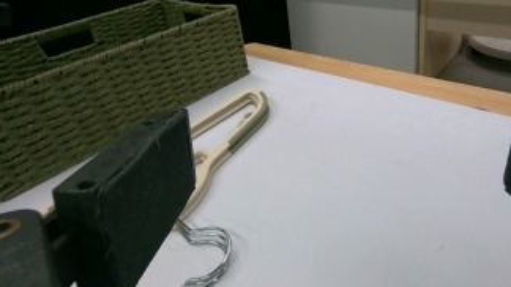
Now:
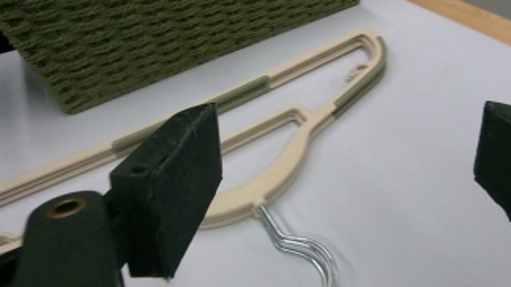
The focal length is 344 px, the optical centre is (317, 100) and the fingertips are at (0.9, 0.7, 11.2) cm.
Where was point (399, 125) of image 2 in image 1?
[278, 147]
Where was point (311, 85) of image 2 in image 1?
[212, 136]
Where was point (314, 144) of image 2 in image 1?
[216, 172]
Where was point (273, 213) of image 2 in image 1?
[186, 223]
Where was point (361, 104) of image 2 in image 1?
[251, 141]
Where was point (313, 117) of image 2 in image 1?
[212, 154]
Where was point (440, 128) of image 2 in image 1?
[308, 143]
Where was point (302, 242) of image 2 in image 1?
[209, 232]
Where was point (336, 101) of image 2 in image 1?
[230, 140]
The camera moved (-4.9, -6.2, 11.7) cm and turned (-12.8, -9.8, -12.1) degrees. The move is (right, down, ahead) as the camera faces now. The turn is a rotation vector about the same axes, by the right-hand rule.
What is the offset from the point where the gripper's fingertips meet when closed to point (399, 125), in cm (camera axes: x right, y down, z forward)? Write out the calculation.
In image 1: (278, 147)
Lens distortion: small
With the camera's turn undone = (278, 147) rotated by (12.8, 9.8, 12.1) degrees = (336, 67)
Parallax in x = 336 − 399 = -63 px
Pixels from centre = 336 − 317 = 19 px
Depth = (focal length × move right − pixels from centre × move ahead) / parallax = (344 × (-4.9) − 19 × 11.7) / (-63) = (-1685.6 − 222.3) / (-63) = -1907.9 / (-63) = 30.3 cm
Right of the camera = (x − centre x) × depth / focal length = (399 − 317) × 30.3 / 344 = 7.2 cm
Down from the camera = (y − centre y) × depth / focal length = (125 − 100) × 30.3 / 344 = 2.2 cm
From the fingertips = (right, down, depth) − fingertips = (7.2, 2.2, 30.3) − (0.9, 0.7, 11.2) = (6.3, 1.5, 19.1) cm
If I closed now, would that point be between the fingertips? no
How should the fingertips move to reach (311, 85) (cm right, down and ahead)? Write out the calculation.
In image 1: (212, 136)
Lens distortion: small
With the camera's turn undone = (212, 136) rotated by (12.8, 9.8, 12.1) degrees = (276, 43)
Parallax in y = 43 − 85 = -42 px
Pixels from centre = 43 − 100 = -57 px
Depth = (focal length × move down − pixels from centre × move ahead) / parallax = (344 × (-6.2) − (-57) × 11.7) / (-42) = (-2132.8 − (-666.9)) / (-42) = -1465.9 / (-42) = 34.9 cm
Right of the camera = (x − centre x) × depth / focal length = (311 − 317) × 34.9 / 344 = -0.6 cm
Down from the camera = (y − centre y) × depth / focal length = (85 − 100) × 34.9 / 344 = -1.5 cm
From the fingertips = (right, down, depth) − fingertips = (-0.6, -1.5, 34.9) − (0.9, 0.7, 11.2) = (-1.5, -2.2, 23.7) cm
If I closed now, would that point be between the fingertips? no
